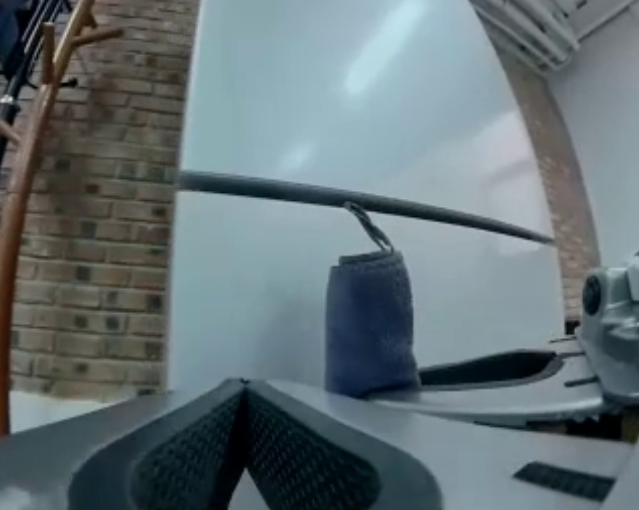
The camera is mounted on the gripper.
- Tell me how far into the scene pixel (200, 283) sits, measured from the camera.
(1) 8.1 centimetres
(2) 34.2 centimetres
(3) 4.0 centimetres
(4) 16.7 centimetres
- 4
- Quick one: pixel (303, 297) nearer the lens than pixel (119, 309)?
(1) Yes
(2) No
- 1
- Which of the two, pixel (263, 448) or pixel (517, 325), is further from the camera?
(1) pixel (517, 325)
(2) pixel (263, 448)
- 1
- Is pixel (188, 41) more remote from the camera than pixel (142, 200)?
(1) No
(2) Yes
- 2
